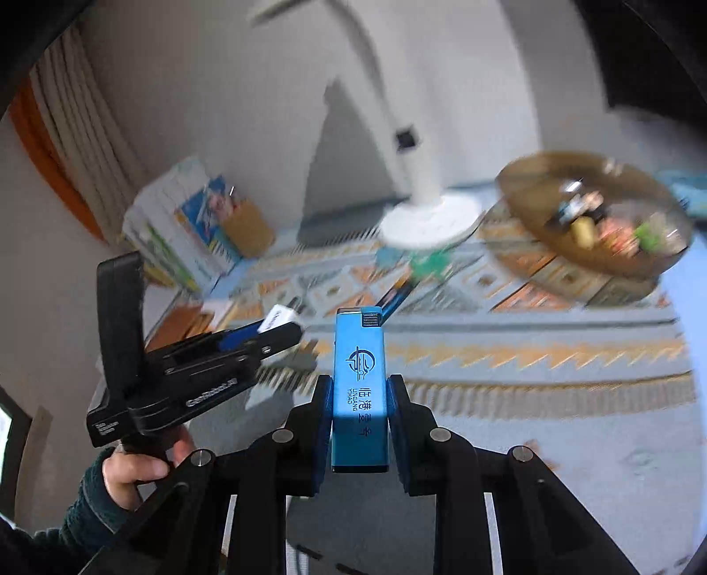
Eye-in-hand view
### How wide must the gripper open to fit around the light blue lighter?
2.3 centimetres.

